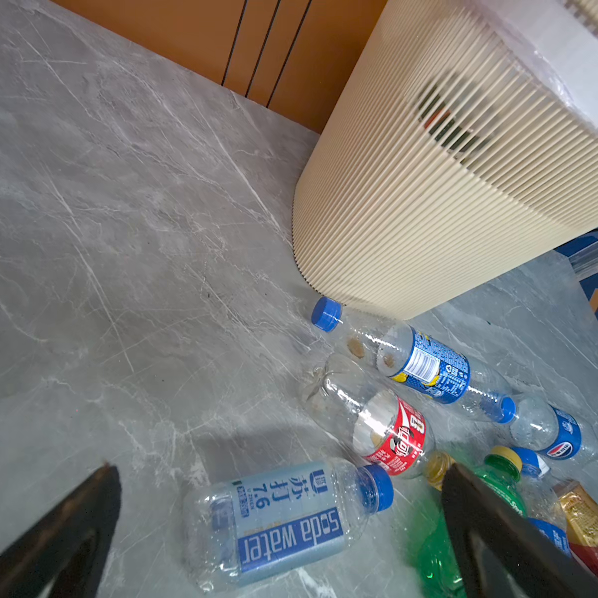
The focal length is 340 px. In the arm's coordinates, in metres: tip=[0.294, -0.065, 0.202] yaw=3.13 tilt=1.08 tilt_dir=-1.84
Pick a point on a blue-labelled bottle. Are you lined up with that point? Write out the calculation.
Blue-labelled bottle: pixel (269, 522)
Going straight down, the gripper lands at: (165, 507)
Offset right in the image ≈ 0.055 m
Offset up in the image ≈ -0.008 m
Image right, in the arm's axes = (cos(yaw), sin(yaw)) = (cos(3.13), sin(3.13)) = (-1.000, 0.012)
Image up, in the arm's axes = (-sin(yaw), cos(yaw)) = (-0.012, -1.000)
Move = offset right × image right + offset up × image up = 0.055 × (-1.000, 0.012) + (-0.008) × (-0.012, -1.000) = (-0.055, 0.009) m
New position = tip + move = (0.294, -0.065) + (-0.055, 0.009) = (0.239, -0.056) m
Length of the move = √((-0.055)² + 0.009²) = 0.056 m
Lined up (within 0.02 m)? 0.056 ≥ 0.02, so no
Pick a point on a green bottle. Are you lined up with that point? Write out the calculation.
Green bottle: pixel (439, 569)
Going straight down, the gripper lands at: (165, 507)
Offset right in the image ≈ 0.222 m
Offset up in the image ≈ -0.042 m
Image right, in the arm's axes = (cos(yaw), sin(yaw)) = (cos(3.13), sin(3.13)) = (-1.000, 0.012)
Image up, in the arm's axes = (-sin(yaw), cos(yaw)) = (-0.012, -1.000)
Move = offset right × image right + offset up × image up = 0.222 × (-1.000, 0.012) + (-0.042) × (-0.012, -1.000) = (-0.221, 0.045) m
New position = tip + move = (0.294, -0.065) + (-0.221, 0.045) = (0.073, -0.020) m
Length of the move = √((-0.221)² + 0.045²) = 0.226 m
Lined up (within 0.02 m)? 0.226 ≥ 0.02, so no
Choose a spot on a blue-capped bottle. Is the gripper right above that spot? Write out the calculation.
Blue-capped bottle: pixel (395, 350)
Going straight down, the gripper lands at: (165, 507)
Offset right in the image ≈ 0.195 m
Offset up in the image ≈ 0.126 m
Image right, in the arm's axes = (cos(yaw), sin(yaw)) = (cos(3.13), sin(3.13)) = (-1.000, 0.012)
Image up, in the arm's axes = (-sin(yaw), cos(yaw)) = (-0.012, -1.000)
Move = offset right × image right + offset up × image up = 0.195 × (-1.000, 0.012) + 0.126 × (-0.012, -1.000) = (-0.197, -0.124) m
New position = tip + move = (0.294, -0.065) + (-0.197, -0.124) = (0.097, -0.189) m
Length of the move = √((-0.197)² + (-0.124)²) = 0.233 m
Lined up (within 0.02 m)? 0.233 ≥ 0.02, so no
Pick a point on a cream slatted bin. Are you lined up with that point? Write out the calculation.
Cream slatted bin: pixel (462, 171)
Going straight down, the gripper lands at: (165, 507)
Offset right in the image ≈ 0.133 m
Offset up in the image ≈ 0.180 m
Image right, in the arm's axes = (cos(yaw), sin(yaw)) = (cos(3.13), sin(3.13)) = (-1.000, 0.012)
Image up, in the arm's axes = (-sin(yaw), cos(yaw)) = (-0.012, -1.000)
Move = offset right × image right + offset up × image up = 0.133 × (-1.000, 0.012) + 0.180 × (-0.012, -1.000) = (-0.135, -0.178) m
New position = tip + move = (0.294, -0.065) + (-0.135, -0.178) = (0.159, -0.243) m
Length of the move = √((-0.135)² + (-0.178)²) = 0.223 m
Lined up (within 0.02 m)? 0.223 ≥ 0.02, so no
